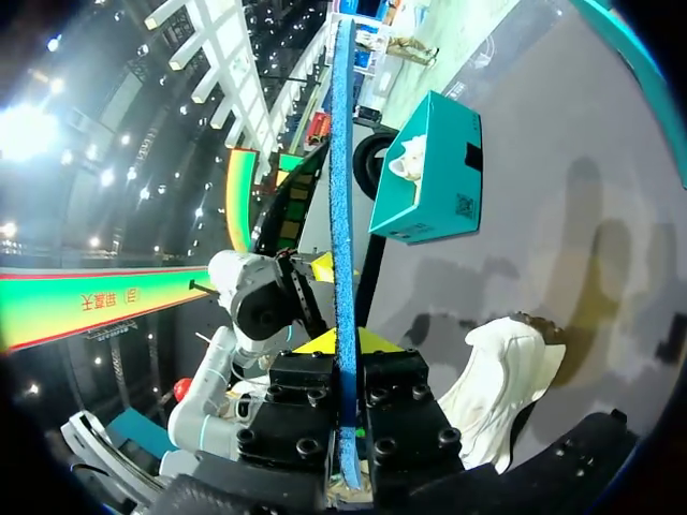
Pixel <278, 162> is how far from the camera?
662 centimeters
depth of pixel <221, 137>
579 centimeters
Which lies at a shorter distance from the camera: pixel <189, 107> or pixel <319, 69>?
pixel <189, 107>
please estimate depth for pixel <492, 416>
14 centimeters
